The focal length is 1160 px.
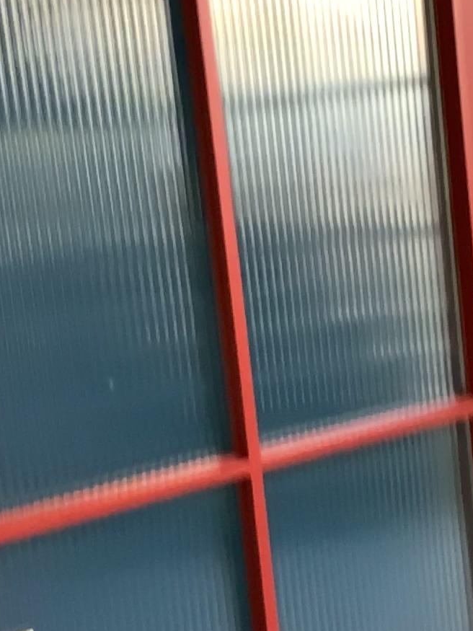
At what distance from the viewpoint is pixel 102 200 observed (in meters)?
1.43

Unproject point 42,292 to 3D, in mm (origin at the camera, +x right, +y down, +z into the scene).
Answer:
(-230, -28, 1414)

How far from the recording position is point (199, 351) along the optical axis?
1.50m

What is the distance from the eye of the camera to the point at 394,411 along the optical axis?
5.36 ft

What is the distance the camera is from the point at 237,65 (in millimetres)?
1492

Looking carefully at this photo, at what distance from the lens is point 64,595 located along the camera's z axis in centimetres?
145

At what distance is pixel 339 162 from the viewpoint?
5.28 ft

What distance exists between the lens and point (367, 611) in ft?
5.39

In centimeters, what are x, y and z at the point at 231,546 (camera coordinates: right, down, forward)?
(-1, 30, 155)

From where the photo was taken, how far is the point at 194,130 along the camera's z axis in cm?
144

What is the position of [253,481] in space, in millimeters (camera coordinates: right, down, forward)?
(23, 214, 1507)

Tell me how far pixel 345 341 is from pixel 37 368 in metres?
0.45

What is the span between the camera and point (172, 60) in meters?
1.44
